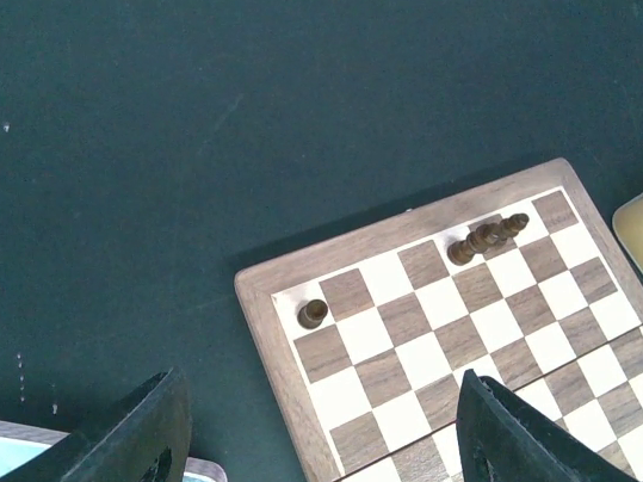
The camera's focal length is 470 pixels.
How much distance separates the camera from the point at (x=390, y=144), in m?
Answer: About 0.389 metres.
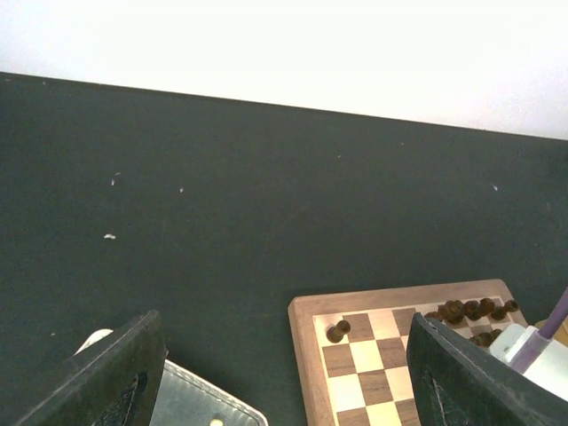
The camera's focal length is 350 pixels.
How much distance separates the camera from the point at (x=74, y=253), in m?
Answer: About 0.381 metres.
